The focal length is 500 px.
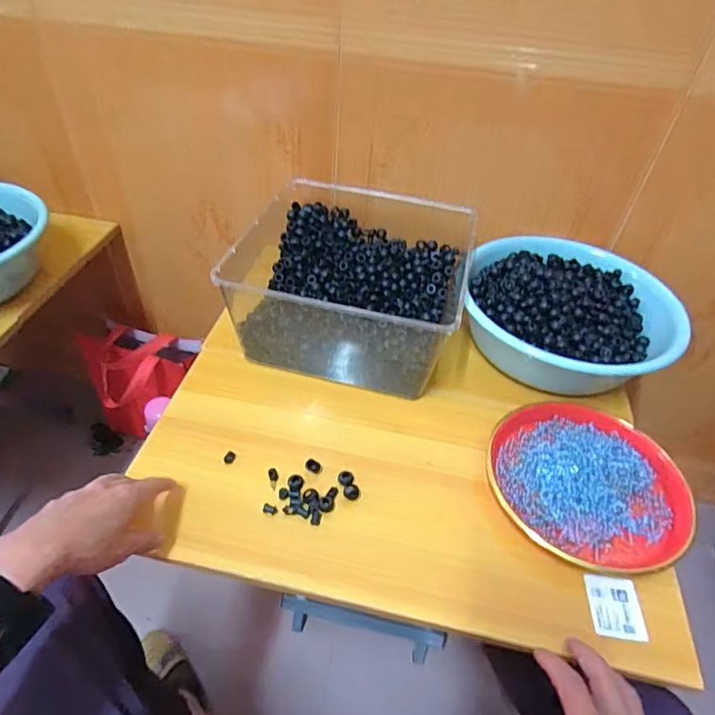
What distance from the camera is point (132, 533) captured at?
419 mm

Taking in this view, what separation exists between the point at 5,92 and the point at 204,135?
31.1 cm

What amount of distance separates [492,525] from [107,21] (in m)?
0.809

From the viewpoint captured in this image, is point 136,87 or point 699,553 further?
point 699,553

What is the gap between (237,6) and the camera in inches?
25.88

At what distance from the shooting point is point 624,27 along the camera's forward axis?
60.8 cm

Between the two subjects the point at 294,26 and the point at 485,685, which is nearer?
the point at 294,26

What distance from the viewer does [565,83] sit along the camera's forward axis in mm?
662

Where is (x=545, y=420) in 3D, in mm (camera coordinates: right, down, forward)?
(235, 80, 639)

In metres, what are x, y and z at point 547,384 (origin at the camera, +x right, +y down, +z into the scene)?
(0.262, 0.038, 0.706)

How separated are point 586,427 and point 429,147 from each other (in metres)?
0.439

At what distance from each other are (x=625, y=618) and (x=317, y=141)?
70.2 centimetres

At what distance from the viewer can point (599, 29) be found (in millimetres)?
615

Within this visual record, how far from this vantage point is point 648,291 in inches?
27.62

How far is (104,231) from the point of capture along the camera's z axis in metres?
0.869

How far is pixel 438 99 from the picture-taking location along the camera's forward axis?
0.695 m

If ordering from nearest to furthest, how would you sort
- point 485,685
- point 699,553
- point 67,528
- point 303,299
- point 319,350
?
point 67,528 → point 319,350 → point 303,299 → point 485,685 → point 699,553

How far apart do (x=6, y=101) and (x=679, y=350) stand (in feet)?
3.359

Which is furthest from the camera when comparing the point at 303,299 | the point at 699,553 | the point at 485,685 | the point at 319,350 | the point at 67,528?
the point at 699,553

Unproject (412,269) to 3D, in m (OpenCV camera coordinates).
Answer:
(0.082, -0.131, 0.770)

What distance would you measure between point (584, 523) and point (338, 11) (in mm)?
659

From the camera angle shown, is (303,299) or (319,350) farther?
(303,299)

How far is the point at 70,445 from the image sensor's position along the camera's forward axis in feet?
3.690
